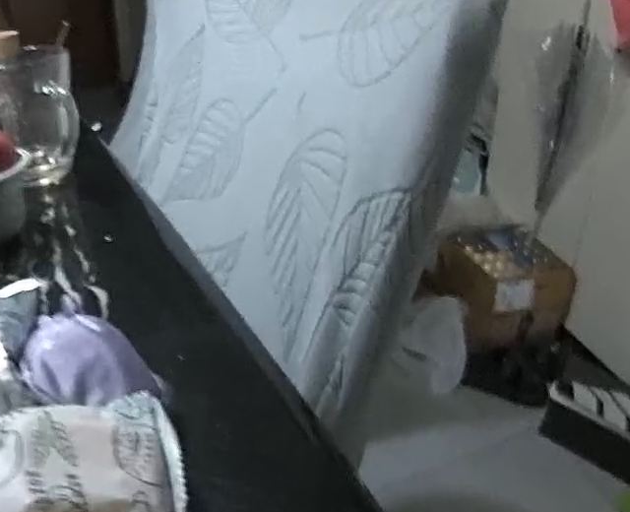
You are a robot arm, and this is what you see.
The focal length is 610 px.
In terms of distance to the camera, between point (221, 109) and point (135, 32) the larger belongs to point (135, 32).
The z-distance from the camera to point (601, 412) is 48.0 inches.
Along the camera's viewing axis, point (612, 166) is 54.4 inches out.
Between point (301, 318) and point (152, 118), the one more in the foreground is point (301, 318).
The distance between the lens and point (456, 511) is 44.5 inches.
